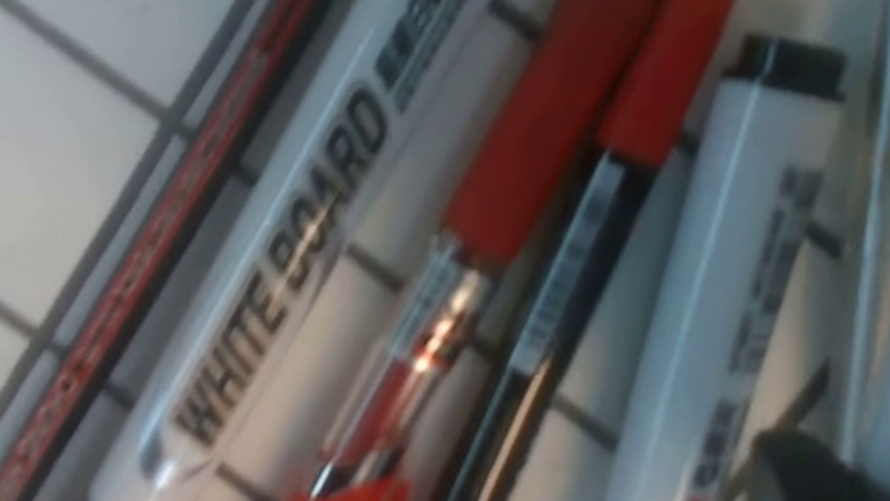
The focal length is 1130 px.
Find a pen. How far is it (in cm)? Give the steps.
Location: (776, 106)
Edge pixels: (638, 377), (746, 407)
Apparent span = √((746 - 638)² + (407 - 377)²) = 112 px
True span ≈ 1.4 cm
Distance = focal length · true span / apparent span = 1130 · 1.4 / 112 = 14.1 cm
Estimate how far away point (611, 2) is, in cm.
14.7
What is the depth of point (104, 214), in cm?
17.2
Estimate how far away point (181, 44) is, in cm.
16.6
